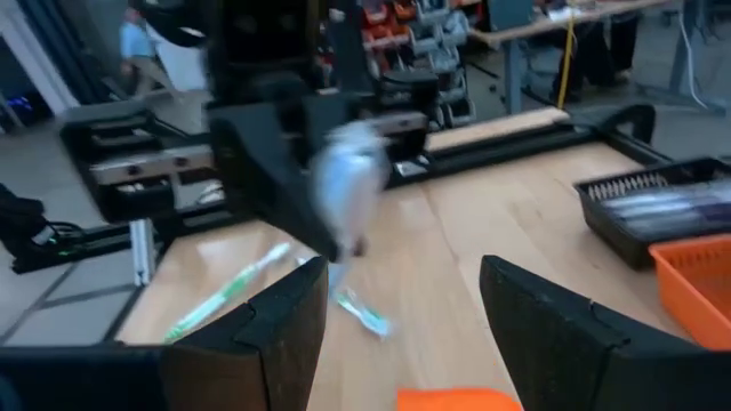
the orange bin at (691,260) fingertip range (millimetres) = 333
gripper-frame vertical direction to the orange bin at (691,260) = down
